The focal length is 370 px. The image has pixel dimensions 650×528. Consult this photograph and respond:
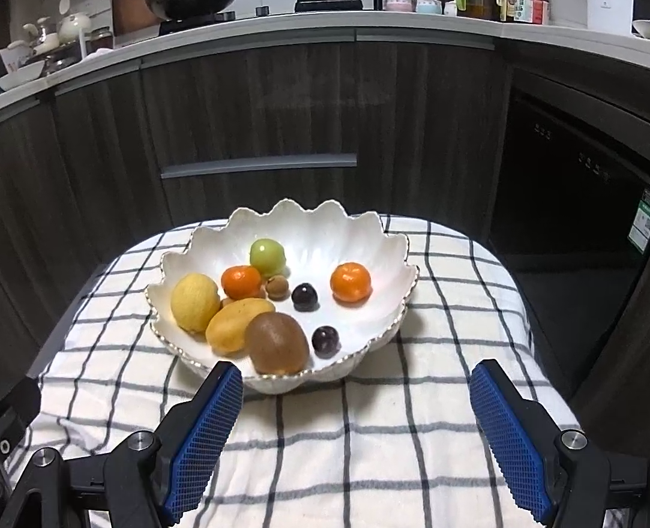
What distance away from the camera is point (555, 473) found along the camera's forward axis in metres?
0.061

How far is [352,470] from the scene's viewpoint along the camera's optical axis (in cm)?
26.2

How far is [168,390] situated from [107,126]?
3.111 feet

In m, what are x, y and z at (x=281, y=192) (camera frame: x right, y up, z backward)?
(-0.126, 0.204, -1.052)

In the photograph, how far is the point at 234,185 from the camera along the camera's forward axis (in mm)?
1045

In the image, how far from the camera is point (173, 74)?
851 mm

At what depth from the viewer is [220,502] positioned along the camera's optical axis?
24.0 centimetres

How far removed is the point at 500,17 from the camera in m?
0.893

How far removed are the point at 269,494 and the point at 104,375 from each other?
0.232 m

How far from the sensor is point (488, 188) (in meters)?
0.996

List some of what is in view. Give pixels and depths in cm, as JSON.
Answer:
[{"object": "lemon", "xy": [194, 301], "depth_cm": 36.0}, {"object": "white scalloped bowl", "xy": [350, 228], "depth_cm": 46.8}, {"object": "dishwasher", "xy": [584, 189], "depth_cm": 52.8}, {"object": "brown kiwi", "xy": [278, 343], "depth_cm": 31.7}]

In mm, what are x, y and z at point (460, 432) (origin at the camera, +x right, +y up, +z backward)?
(113, -145, -279)

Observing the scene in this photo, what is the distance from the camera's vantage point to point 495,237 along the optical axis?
1.000 m

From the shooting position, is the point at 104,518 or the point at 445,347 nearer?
the point at 104,518

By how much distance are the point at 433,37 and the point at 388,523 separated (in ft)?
3.134

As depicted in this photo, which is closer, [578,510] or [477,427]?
[578,510]

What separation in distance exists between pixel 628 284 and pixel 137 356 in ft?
2.203

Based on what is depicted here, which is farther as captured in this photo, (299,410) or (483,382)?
(299,410)
